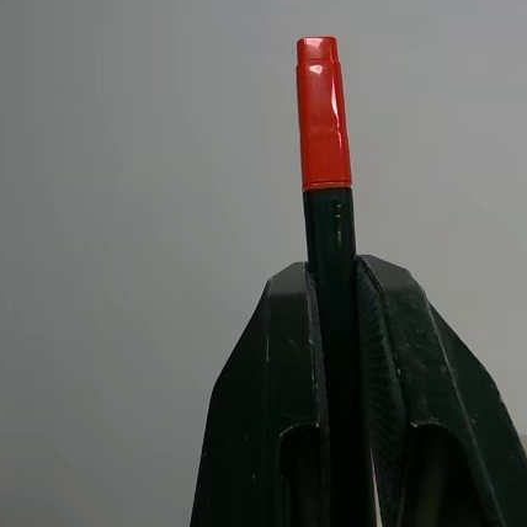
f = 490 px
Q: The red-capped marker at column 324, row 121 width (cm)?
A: 1.0 cm
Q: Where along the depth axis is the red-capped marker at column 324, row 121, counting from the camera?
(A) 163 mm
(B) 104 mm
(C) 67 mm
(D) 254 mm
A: (B) 104 mm
